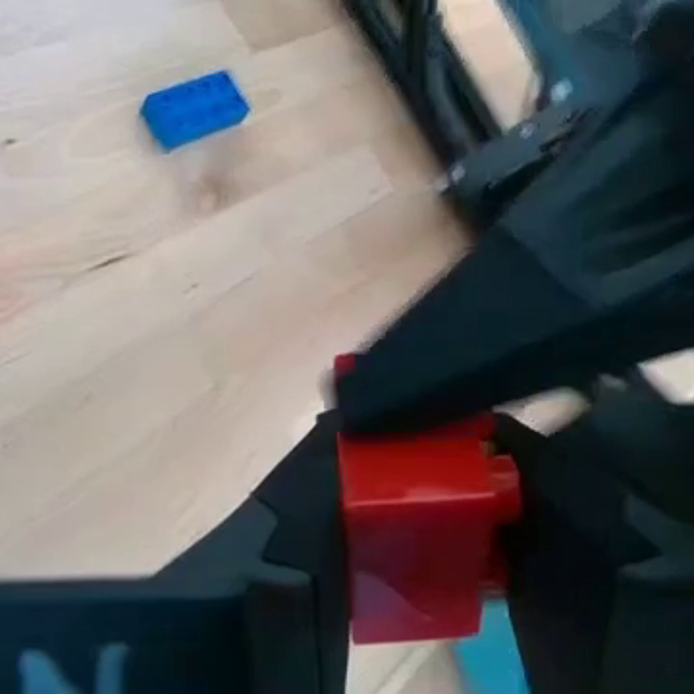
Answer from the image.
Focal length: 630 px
What's the span of the small blue block seen at (197, 106) along its longest direction?
=> 65 mm
Confirm or deny: the small blue block seen at (197, 106) is wider than 20 mm. True or false?
=> True
